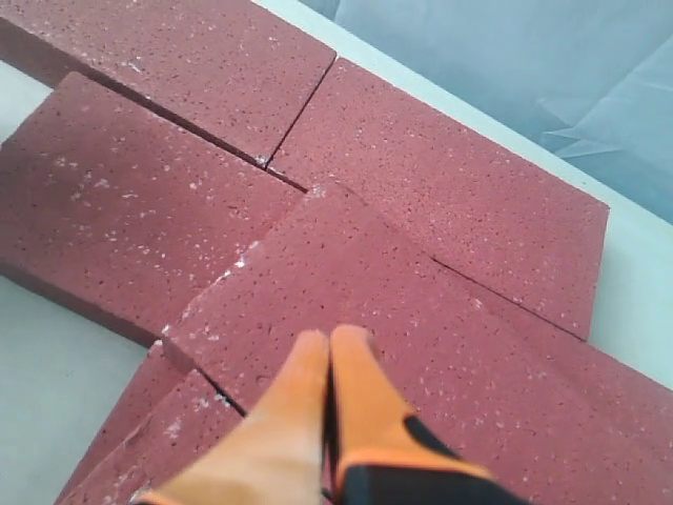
**Question:** Which of the spot at pixel (421, 463) or the spot at pixel (76, 84) is the shorter distance from the camera?
**Answer:** the spot at pixel (421, 463)

**Question:** Now find how far the spot at pixel (421, 463) is from the spot at pixel (56, 247). (in inches) A rough figure will do.
**Answer:** 10 inches

**Question:** depth of the spot at pixel (330, 322)
(in inches) A rough figure will do.
**Answer:** 10 inches

**Question:** Please tell me the depth of the spot at pixel (116, 258) as seen from the camera. (in inches) A rough figure will do.
**Answer:** 11 inches

**Question:** What's the as-the-crow-flies distance from the spot at pixel (297, 71) to the spot at pixel (330, 322), in inches? A rough figure will do.
**Answer:** 8 inches

